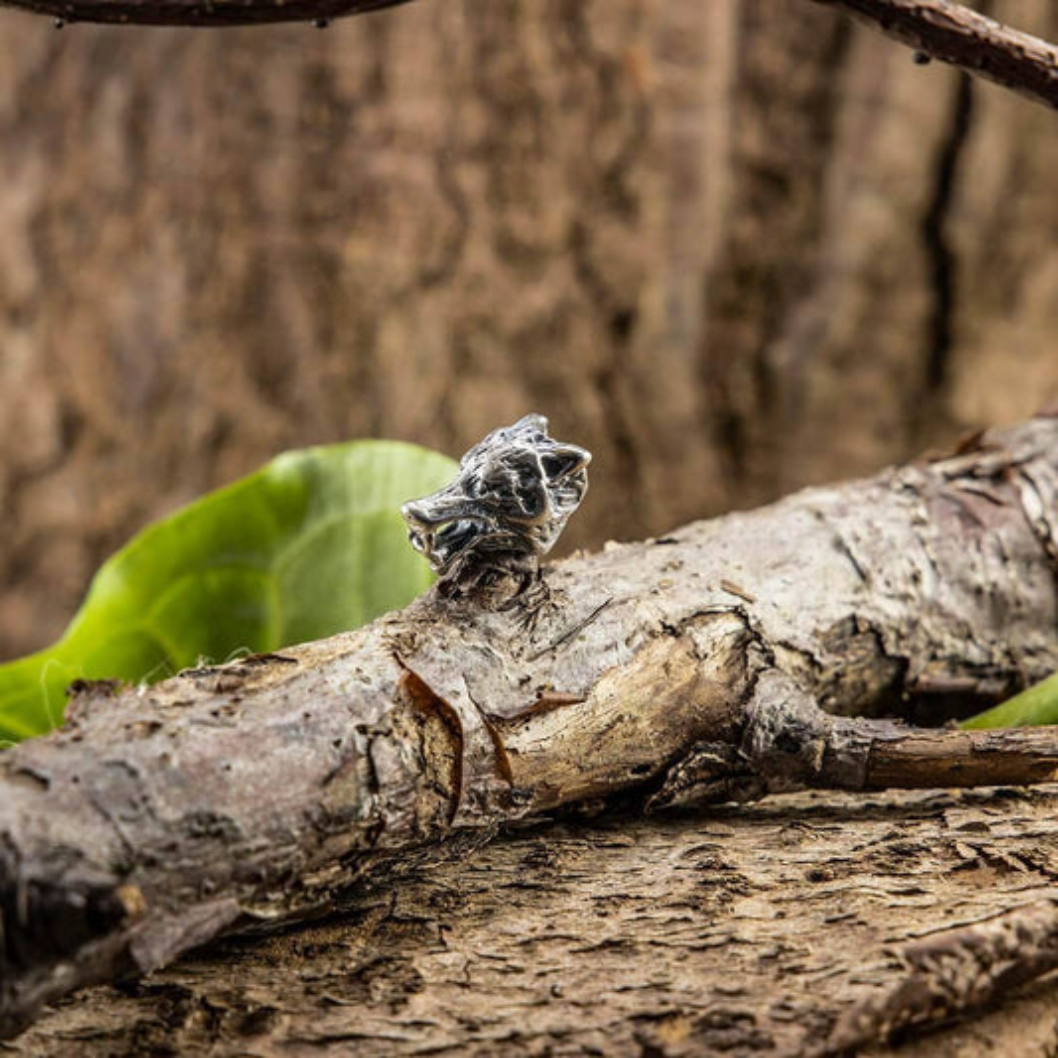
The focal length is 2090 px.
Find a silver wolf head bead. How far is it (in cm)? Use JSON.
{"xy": [499, 509], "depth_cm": 17.6}
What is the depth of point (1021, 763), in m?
0.181
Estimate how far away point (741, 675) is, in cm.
19.0
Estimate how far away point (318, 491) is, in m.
0.228
